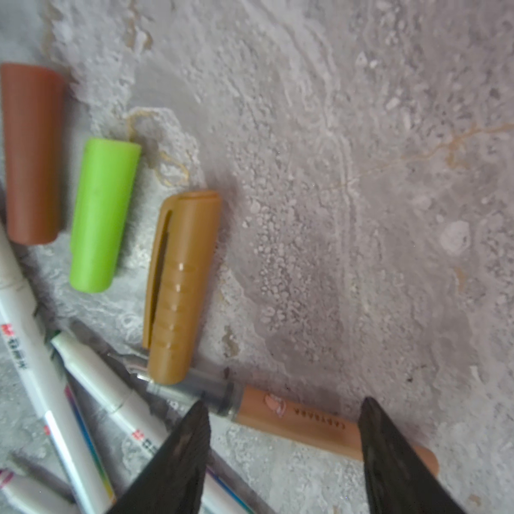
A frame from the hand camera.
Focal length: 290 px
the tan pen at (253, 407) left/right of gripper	left
